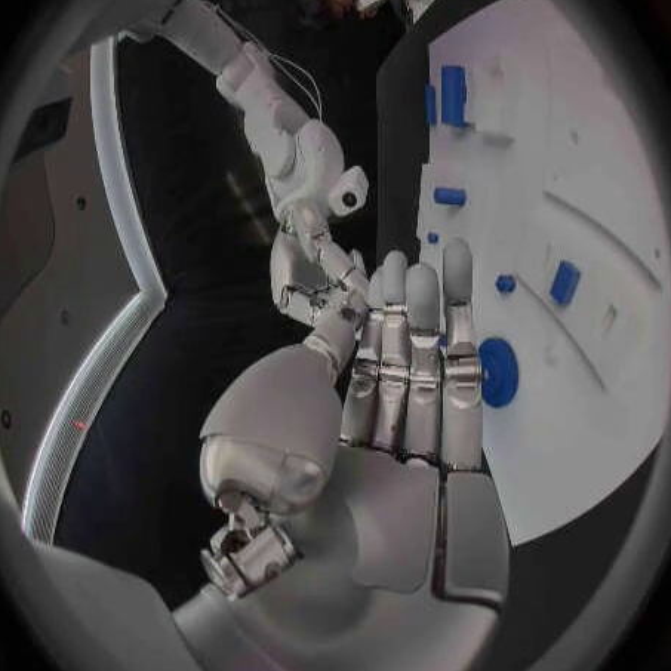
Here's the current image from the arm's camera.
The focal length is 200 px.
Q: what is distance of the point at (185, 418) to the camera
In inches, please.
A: About 29.6 in.
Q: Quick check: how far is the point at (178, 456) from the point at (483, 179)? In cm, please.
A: About 110.6 cm.
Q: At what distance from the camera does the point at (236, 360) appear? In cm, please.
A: About 95.7 cm.
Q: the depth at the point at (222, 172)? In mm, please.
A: About 843 mm.
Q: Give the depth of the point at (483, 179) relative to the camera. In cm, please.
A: About 15.6 cm.
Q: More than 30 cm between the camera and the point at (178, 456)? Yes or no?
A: Yes.
